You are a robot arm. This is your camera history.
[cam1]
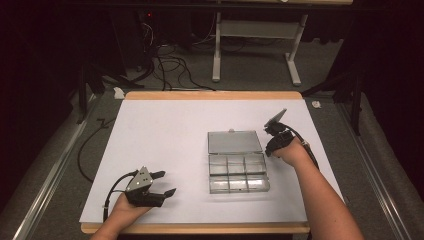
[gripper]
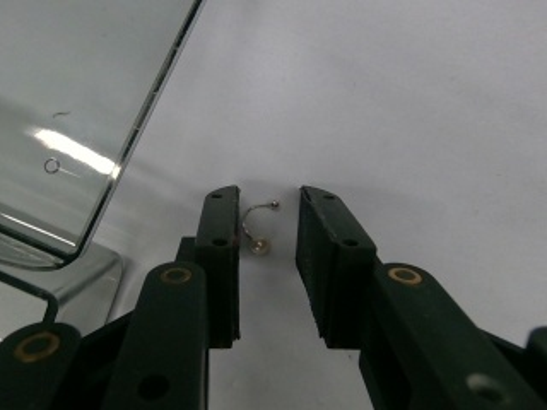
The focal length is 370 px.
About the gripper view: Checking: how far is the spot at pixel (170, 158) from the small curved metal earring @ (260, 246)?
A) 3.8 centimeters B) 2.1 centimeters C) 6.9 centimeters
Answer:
A
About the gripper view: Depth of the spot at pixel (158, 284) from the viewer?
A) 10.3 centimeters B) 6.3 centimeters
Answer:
B
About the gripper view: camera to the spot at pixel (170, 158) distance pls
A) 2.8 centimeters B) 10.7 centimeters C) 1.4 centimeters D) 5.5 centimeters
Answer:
B
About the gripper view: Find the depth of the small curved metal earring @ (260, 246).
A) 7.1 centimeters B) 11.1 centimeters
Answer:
B
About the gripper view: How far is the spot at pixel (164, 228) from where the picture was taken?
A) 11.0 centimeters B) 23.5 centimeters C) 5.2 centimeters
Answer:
A
